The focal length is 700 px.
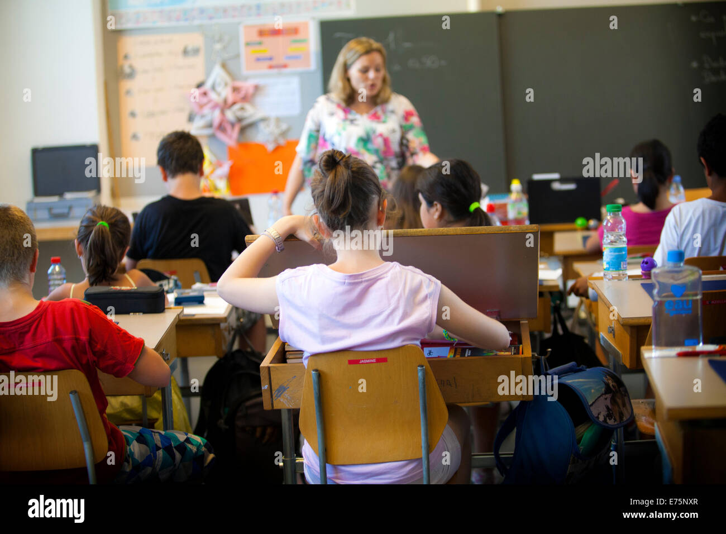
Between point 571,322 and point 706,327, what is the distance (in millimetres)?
3044

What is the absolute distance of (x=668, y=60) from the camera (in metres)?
5.11

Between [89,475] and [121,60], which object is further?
[121,60]

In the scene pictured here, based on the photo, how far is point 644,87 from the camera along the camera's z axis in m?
5.15

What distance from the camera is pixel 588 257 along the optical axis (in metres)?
3.62

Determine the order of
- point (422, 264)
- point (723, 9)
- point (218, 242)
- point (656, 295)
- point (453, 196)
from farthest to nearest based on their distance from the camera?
point (723, 9)
point (218, 242)
point (453, 196)
point (422, 264)
point (656, 295)

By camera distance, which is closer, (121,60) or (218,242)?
(218,242)

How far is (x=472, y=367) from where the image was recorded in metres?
1.75

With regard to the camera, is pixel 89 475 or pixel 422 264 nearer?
pixel 89 475

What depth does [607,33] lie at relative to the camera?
201 inches

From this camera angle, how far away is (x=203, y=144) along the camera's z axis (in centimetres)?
539

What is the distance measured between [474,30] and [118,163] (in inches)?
115

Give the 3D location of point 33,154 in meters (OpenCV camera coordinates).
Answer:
(-2.45, -0.84, 5.20)

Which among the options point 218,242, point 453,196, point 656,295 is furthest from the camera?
point 218,242

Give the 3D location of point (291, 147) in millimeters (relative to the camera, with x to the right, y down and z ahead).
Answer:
(-552, -924, 5410)

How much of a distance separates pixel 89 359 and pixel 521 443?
111cm

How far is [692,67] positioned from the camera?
510 cm

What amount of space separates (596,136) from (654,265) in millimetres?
3154

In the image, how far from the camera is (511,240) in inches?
71.4

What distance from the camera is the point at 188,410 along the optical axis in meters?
3.31

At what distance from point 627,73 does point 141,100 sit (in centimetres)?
368

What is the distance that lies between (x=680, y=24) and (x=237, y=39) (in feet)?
10.8

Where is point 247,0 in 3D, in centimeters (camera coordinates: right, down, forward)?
(-89, -203, 534)
